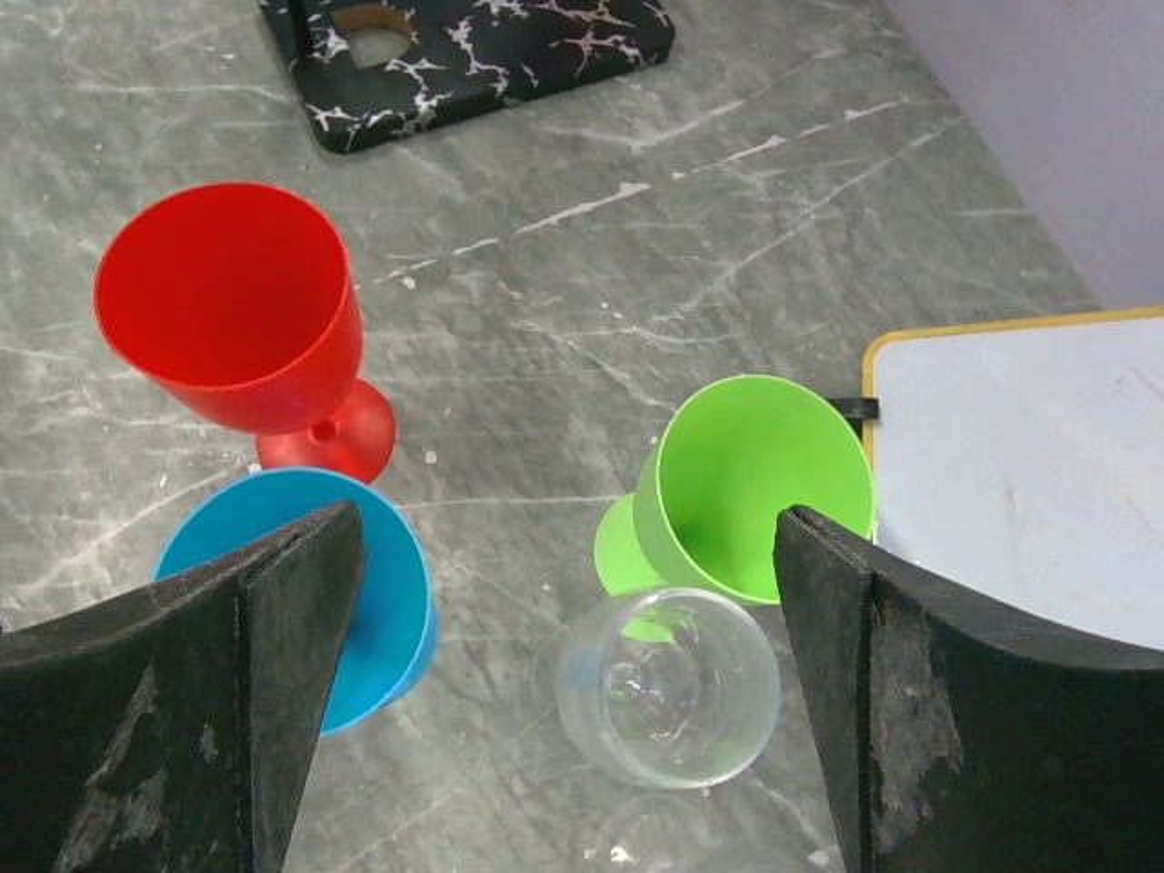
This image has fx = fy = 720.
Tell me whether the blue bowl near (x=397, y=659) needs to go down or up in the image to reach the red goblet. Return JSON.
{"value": "up"}
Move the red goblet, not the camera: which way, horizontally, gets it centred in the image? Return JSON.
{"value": "right"}
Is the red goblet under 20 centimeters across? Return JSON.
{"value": true}
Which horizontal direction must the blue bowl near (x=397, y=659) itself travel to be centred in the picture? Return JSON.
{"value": "right"}
